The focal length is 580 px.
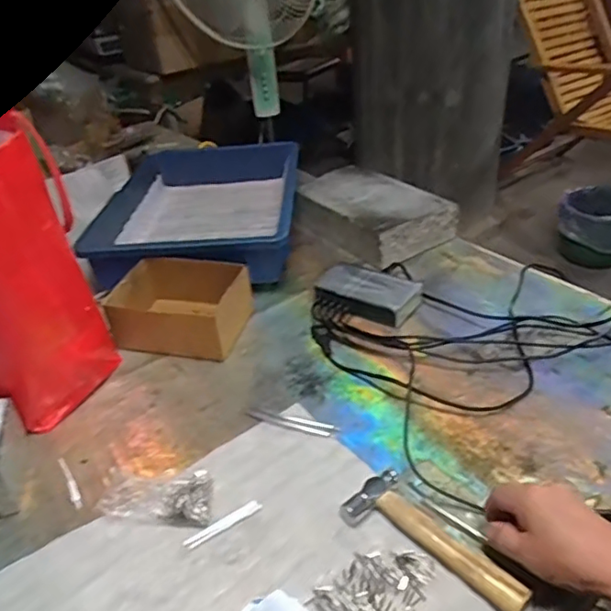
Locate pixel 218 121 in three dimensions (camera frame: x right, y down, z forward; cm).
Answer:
(-30.6, -64.9, 204.2)

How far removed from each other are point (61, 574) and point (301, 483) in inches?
8.43

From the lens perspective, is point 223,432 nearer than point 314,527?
No

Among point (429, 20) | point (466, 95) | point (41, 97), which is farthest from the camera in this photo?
point (466, 95)

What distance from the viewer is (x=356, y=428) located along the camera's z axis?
1.936 ft

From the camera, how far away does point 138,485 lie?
51.7 cm

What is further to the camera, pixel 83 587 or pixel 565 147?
pixel 565 147

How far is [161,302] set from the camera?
0.787m

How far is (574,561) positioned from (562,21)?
178.5cm

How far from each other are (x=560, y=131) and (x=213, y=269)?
1.654m

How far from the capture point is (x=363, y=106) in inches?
67.08

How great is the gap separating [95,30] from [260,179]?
0.902 m

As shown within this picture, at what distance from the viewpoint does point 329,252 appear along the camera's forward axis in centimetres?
87.2

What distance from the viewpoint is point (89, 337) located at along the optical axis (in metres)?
0.631

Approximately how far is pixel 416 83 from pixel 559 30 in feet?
2.100

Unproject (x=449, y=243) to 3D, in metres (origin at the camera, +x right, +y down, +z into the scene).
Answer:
(0.214, -0.092, 0.863)

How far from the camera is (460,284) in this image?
78.9cm

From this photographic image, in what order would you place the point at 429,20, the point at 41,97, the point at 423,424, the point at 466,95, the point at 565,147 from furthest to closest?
the point at 565,147 → the point at 466,95 → the point at 429,20 → the point at 41,97 → the point at 423,424

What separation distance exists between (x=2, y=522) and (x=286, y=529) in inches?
10.42

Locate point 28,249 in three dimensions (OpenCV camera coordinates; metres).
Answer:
(-0.253, -0.052, 0.530)

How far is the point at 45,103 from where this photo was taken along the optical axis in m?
1.240

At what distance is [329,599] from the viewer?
449mm

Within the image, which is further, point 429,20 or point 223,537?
point 429,20
